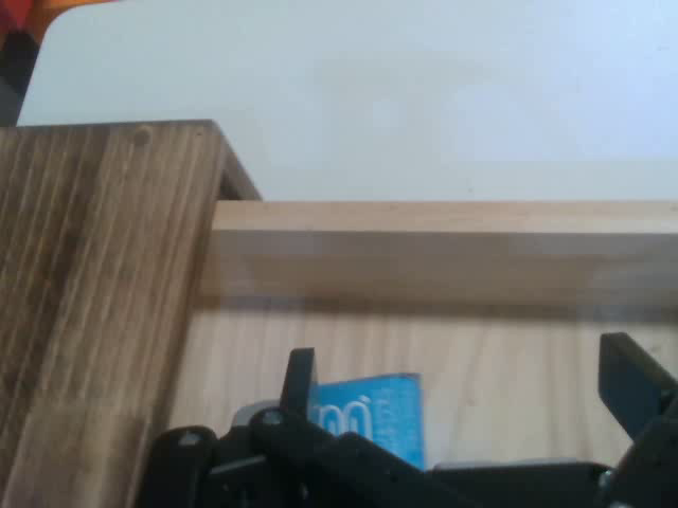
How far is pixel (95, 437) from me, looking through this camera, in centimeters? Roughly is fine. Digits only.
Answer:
23
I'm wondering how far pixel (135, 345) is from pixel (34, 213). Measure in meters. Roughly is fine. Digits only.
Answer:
0.08
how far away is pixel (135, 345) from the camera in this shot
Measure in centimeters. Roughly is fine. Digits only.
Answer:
25
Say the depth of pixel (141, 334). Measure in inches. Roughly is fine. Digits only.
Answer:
10
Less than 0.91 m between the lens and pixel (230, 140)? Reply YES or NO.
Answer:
YES
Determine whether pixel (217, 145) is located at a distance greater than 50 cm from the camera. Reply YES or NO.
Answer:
NO
